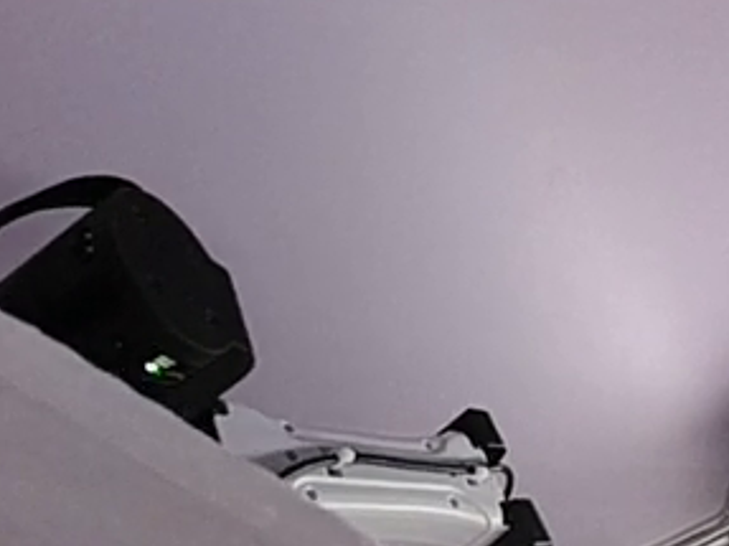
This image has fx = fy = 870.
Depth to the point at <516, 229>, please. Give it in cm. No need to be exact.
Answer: 74 centimeters from the camera.
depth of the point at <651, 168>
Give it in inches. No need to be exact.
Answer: Somewhere near 30 inches.
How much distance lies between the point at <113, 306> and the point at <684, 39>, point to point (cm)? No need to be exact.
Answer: Best guess: 65 centimeters.
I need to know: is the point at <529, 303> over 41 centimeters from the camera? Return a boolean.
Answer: True
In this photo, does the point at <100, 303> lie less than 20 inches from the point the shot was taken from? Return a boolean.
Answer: True
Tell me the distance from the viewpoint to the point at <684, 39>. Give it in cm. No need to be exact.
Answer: 73 centimeters or so.
